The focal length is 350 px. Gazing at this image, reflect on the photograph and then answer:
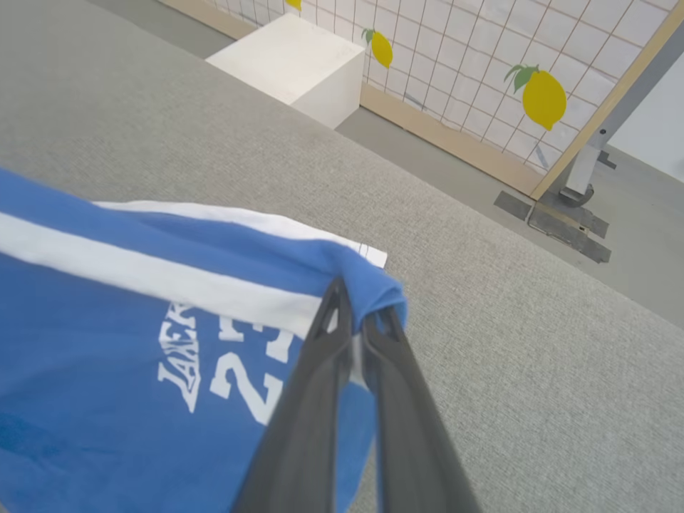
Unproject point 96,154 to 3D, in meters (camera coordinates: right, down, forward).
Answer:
(-0.187, -0.078, 0.265)

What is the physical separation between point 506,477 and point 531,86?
645mm

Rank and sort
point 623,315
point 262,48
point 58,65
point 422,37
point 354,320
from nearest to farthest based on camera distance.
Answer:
point 354,320
point 623,315
point 58,65
point 422,37
point 262,48

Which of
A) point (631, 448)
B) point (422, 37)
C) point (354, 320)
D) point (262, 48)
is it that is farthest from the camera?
point (262, 48)

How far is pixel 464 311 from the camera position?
229 mm

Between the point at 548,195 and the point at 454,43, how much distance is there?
36.6 cm

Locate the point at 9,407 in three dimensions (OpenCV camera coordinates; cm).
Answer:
(-15.7, 7.1, 16.0)

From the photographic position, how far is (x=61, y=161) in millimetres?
258

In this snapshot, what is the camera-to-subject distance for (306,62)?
28.25 inches

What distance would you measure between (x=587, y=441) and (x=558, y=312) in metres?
0.08

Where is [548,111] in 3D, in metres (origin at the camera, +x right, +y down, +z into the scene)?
(0.367, -0.259, 0.620)

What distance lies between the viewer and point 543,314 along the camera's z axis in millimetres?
236

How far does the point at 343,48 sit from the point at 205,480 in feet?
2.66

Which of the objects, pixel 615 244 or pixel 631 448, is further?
pixel 615 244

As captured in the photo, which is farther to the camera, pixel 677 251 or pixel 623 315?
pixel 677 251

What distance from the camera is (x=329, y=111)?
30.55 inches

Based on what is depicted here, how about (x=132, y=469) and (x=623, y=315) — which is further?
(x=623, y=315)

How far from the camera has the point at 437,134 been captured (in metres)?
0.80

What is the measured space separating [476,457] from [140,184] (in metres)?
0.28

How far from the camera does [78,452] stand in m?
0.16

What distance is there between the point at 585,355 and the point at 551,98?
549 mm

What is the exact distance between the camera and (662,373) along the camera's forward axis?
0.734ft

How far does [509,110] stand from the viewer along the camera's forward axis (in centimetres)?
66.2
